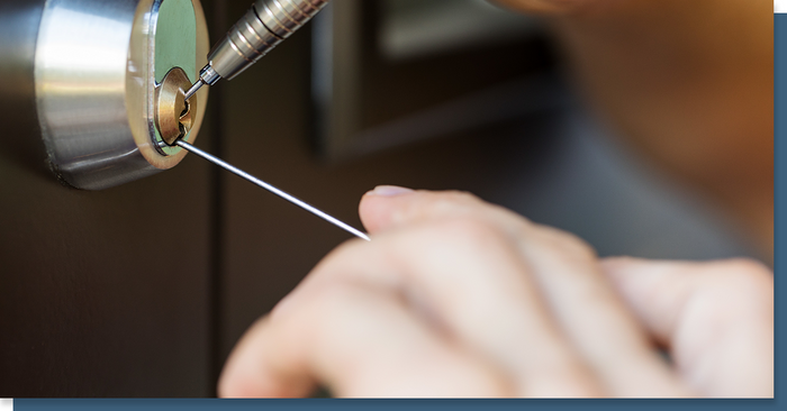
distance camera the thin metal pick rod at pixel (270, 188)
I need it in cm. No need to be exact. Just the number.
19
